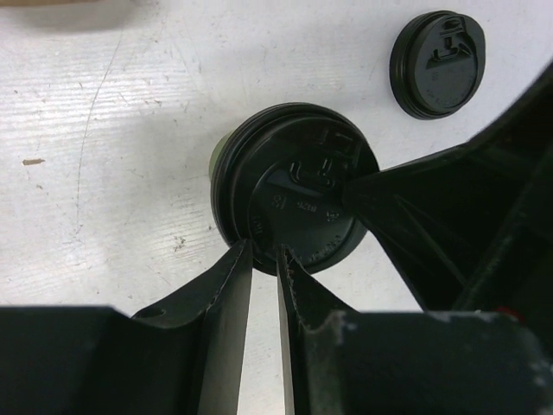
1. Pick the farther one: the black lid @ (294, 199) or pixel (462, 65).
pixel (462, 65)
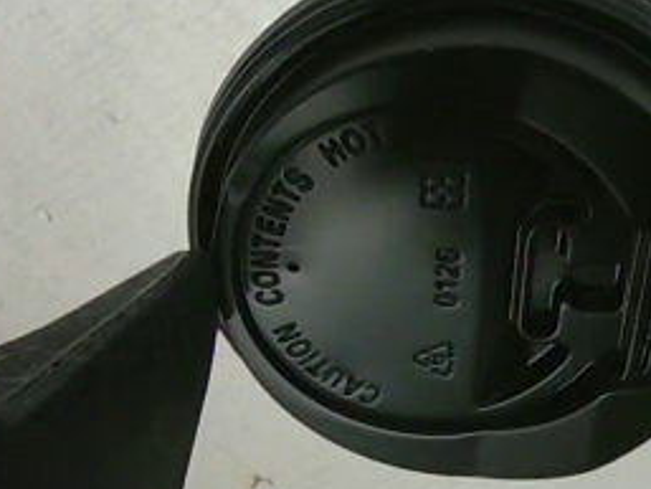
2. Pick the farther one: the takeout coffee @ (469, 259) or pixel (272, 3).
pixel (272, 3)
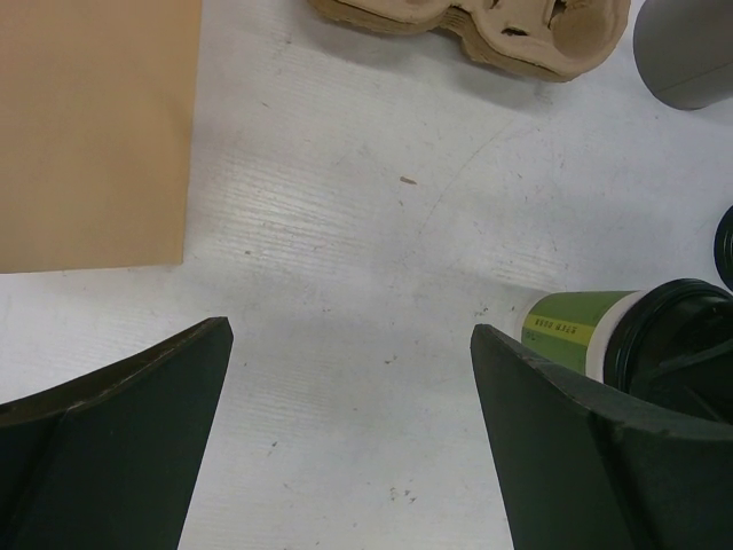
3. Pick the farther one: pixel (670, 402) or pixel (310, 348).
pixel (310, 348)
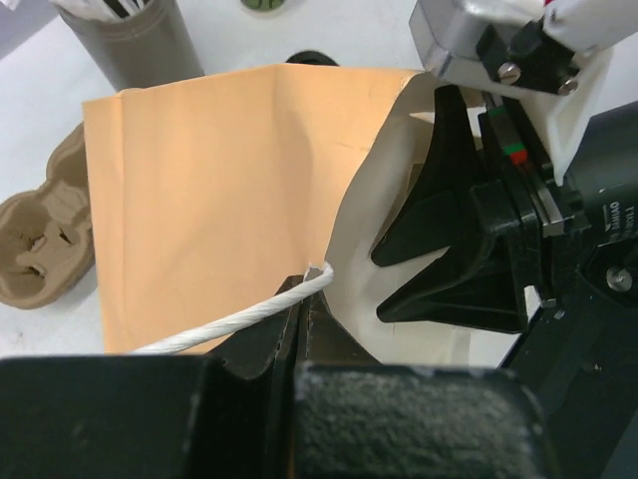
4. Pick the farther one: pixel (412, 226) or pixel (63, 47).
pixel (63, 47)
